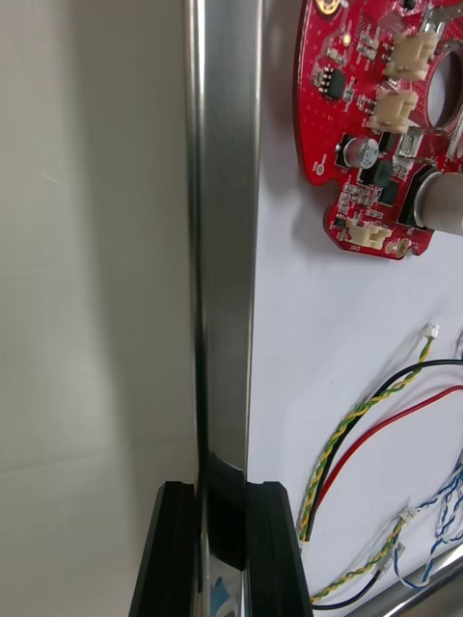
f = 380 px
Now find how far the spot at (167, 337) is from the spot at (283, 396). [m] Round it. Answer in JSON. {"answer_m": 0.06}
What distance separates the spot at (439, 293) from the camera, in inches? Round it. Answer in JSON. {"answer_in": 6}
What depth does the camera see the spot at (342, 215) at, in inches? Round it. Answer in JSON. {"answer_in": 5}
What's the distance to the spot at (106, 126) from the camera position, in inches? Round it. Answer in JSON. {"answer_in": 4}
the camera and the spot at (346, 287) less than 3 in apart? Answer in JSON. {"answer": false}
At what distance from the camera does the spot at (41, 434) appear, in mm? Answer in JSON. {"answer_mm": 118}
